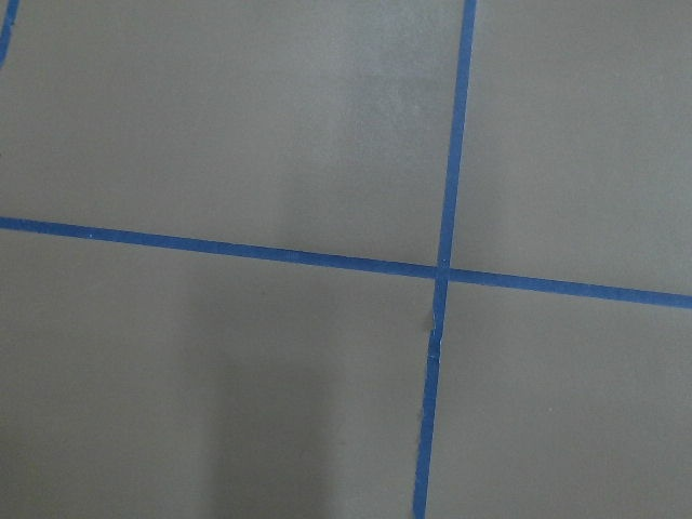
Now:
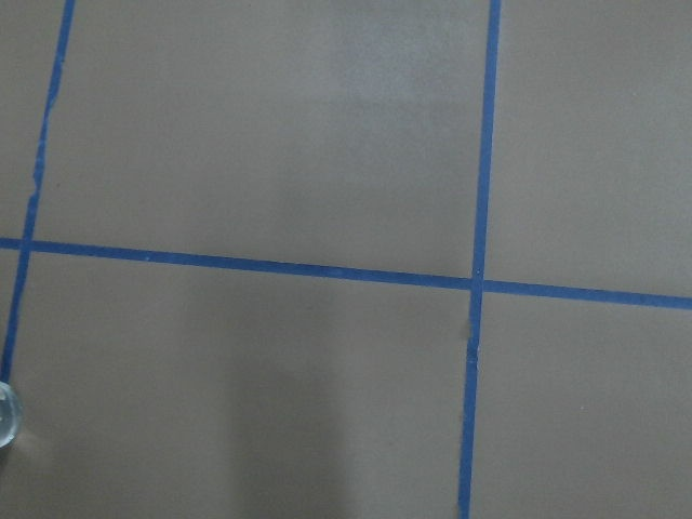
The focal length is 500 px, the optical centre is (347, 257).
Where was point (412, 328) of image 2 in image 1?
[371, 318]
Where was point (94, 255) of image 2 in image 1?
[34, 230]
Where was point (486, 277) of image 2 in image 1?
[452, 265]
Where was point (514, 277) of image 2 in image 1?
[482, 266]
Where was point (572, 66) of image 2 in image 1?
[552, 44]
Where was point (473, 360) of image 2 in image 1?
[435, 354]
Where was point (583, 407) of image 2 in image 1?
[552, 408]
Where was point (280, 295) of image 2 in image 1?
[231, 279]
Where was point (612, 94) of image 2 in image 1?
[594, 75]
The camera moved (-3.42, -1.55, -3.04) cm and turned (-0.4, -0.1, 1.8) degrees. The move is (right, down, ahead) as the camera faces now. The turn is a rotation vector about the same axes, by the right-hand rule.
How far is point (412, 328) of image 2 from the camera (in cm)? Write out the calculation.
Same point in image 1: (371, 318)
Lens distortion: small
Without the rotation = (371, 318) rotated by (0.4, 0.1, -1.8) degrees = (374, 314)
Shift in x = 374 - 412 = -38 px
Pixels from centre = 374 - 347 = 27 px
Depth = (focal length * move right - pixels from centre * move ahead) / shift = (500 * (-3.42) - 27 * (-3.04)) / (-38) = (-1710 - (-82.08)) / (-38) = -1627.92 / (-38) = 42.8 cm
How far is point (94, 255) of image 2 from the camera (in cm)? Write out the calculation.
Same point in image 1: (34, 230)
Lens distortion: small
Without the rotation = (34, 230) rotated by (0.4, 0.1, -1.8) degrees = (34, 236)
Shift in x = 34 - 94 = -60 px
Pixels from centre = 34 - 347 = -313 px
Depth = (focal length * move right - pixels from centre * move ahead) / shift = (500 * (-3.42) - (-313) * (-3.04)) / (-60) = (-1710 - 951.52) / (-60) = -2661.52 / (-60) = 44.4 cm
